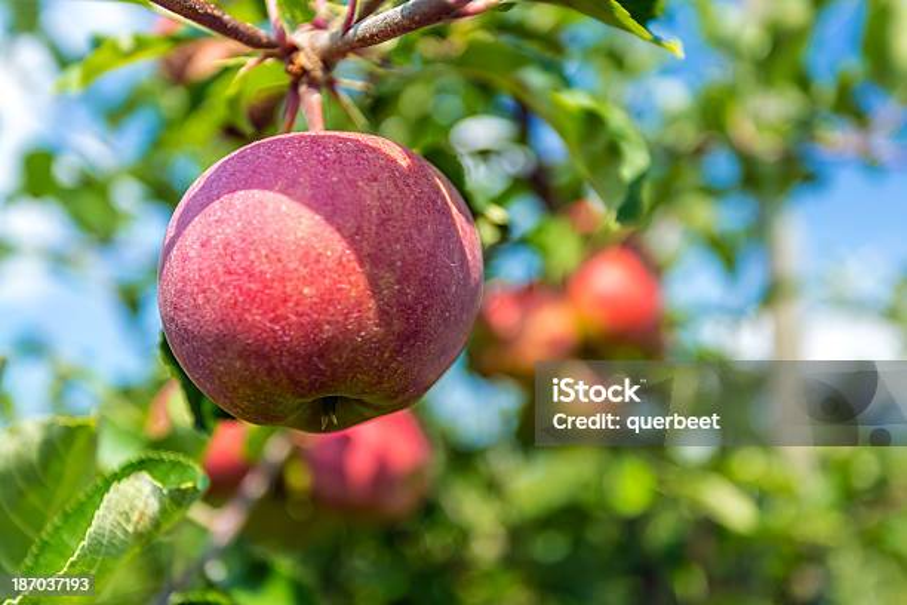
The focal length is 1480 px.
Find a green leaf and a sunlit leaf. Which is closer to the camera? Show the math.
Green leaf: at (566, 114), depth ≈ 49.5 cm
Sunlit leaf: at (116, 518), depth ≈ 43.0 cm
Compare the depths: 43.0 < 49.5
Closer: sunlit leaf
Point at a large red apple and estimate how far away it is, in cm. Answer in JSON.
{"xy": [319, 280], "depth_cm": 37.9}
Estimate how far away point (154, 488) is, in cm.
42.8
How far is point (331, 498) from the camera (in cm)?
70.9
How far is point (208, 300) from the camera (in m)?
0.383
